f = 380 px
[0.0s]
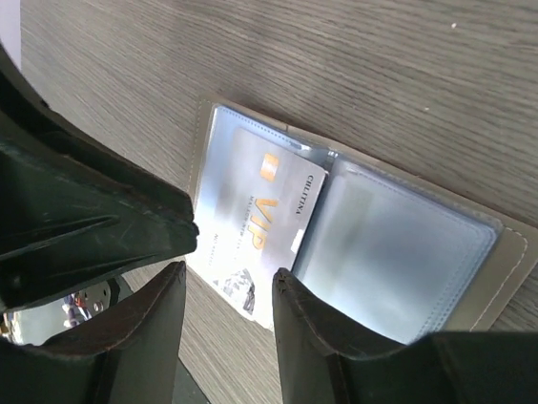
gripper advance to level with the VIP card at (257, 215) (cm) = 3.5
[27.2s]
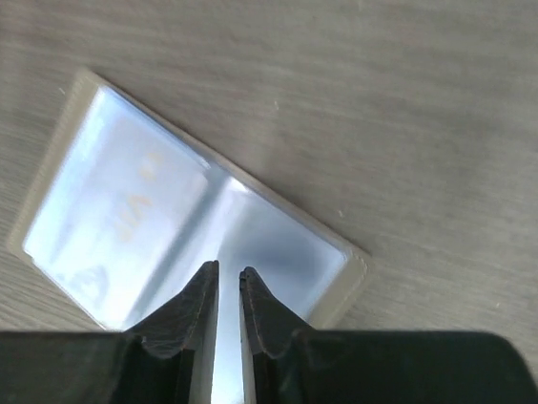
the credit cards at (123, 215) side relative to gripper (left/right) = left
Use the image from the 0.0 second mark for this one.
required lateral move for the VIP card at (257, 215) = right
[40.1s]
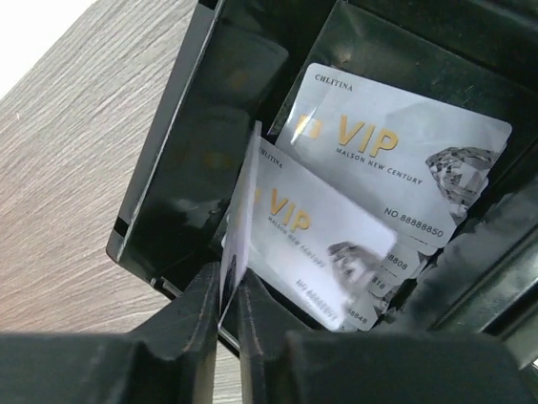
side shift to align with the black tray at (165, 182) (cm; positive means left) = +2.4
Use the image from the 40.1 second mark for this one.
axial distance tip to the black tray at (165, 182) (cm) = 2.4
